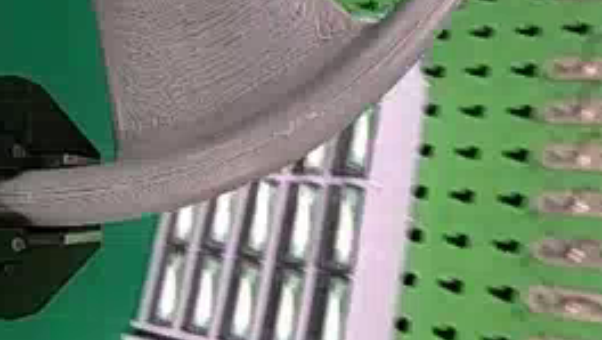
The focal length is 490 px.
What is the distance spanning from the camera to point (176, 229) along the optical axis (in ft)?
1.601

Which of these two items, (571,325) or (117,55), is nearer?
(117,55)

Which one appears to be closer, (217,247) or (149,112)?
(149,112)

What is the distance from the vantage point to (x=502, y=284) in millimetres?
497

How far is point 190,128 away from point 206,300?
353 mm

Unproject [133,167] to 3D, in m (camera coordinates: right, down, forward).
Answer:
(-0.039, 0.000, 0.114)

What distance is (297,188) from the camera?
454 millimetres

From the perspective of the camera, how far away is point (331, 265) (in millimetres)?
412

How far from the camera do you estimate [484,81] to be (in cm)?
57.1

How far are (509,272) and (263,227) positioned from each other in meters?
0.258

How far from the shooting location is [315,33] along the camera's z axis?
0.136 metres

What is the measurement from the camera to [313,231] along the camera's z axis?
0.429m

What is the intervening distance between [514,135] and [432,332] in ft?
0.754

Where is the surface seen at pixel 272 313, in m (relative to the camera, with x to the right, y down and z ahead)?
(-0.025, 0.126, 0.426)

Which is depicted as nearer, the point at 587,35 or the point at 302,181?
the point at 302,181

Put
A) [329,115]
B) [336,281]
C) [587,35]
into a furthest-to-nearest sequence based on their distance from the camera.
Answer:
[587,35]
[336,281]
[329,115]

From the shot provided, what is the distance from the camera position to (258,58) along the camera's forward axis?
0.437 feet

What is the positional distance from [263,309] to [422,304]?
190 millimetres

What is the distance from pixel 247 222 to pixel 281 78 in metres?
0.342

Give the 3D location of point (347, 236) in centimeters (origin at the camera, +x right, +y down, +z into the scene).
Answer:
(3.9, 5.6, 41.0)

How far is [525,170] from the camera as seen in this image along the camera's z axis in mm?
523

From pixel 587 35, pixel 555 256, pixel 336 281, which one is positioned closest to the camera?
pixel 336 281

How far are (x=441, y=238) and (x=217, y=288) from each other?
0.247 metres
